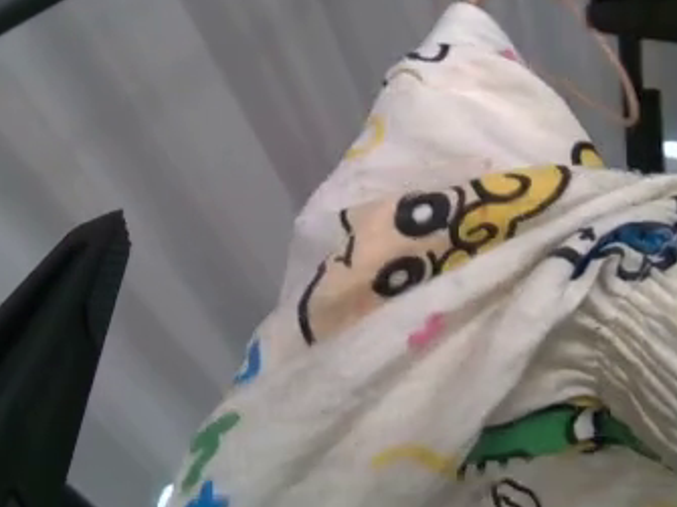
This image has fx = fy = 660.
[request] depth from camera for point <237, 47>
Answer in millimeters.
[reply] 1055 mm
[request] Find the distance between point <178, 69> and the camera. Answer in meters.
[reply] 1.025 m
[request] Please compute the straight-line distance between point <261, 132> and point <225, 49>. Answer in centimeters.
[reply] 16.9 cm
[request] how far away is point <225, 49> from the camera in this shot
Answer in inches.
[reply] 41.1 in
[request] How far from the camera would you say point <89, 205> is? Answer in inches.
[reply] 41.4 in
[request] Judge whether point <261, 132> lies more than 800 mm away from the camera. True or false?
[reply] True
